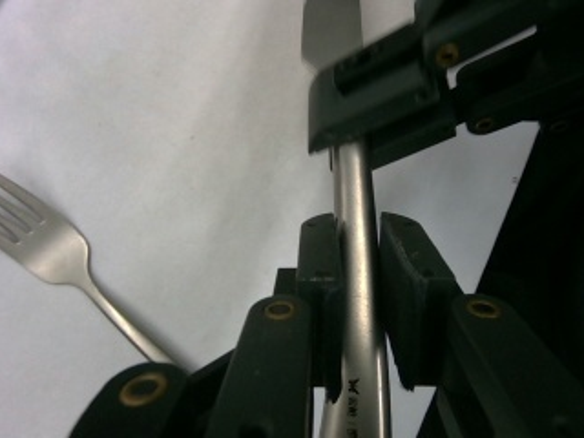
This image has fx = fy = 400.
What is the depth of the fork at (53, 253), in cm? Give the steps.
Real size ≈ 2.3 cm
Opposite edges: (37, 276), (73, 227)
Apparent size = √((73 − 37)² + (276 − 227)²) = 61 px
Distance = focal length × real size ÷ apparent size = 400 × 2.3 ÷ 61 = 15.1 cm
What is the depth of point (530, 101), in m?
0.110
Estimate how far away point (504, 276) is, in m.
0.220
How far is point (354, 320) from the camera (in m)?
0.081
